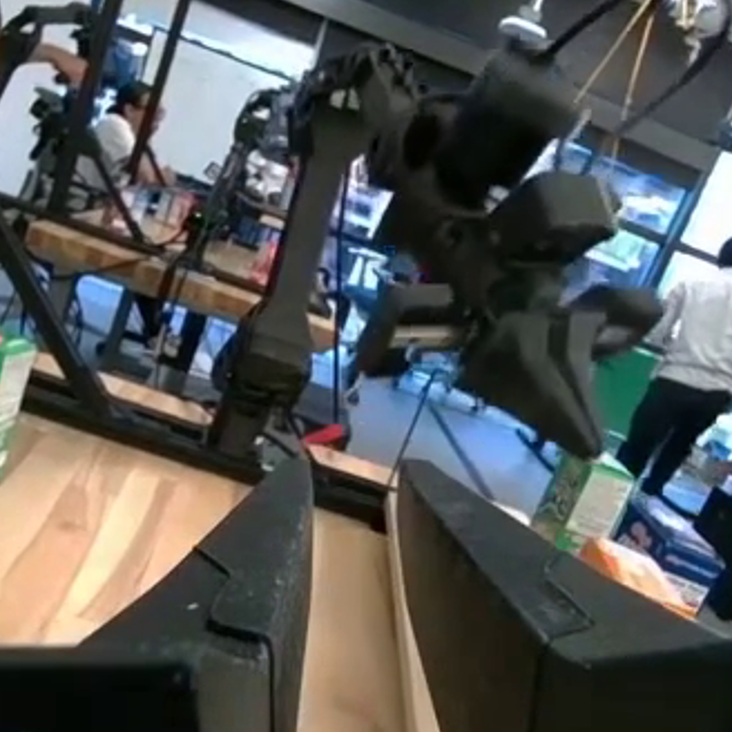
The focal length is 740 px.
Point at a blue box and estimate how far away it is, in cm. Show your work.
Location: (655, 532)
Edge pixels: (627, 508), (711, 582)
Span in the image = sqrt((711 - 627)^2 + (582 - 508)^2) = 112 px
Physical span ≈ 8.0 cm
Depth = focal length * physical span / span in the image = 740 * 8.0 / 112 = 52.9 cm
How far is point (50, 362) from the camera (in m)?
0.82
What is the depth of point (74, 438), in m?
0.71
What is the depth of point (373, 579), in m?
0.65
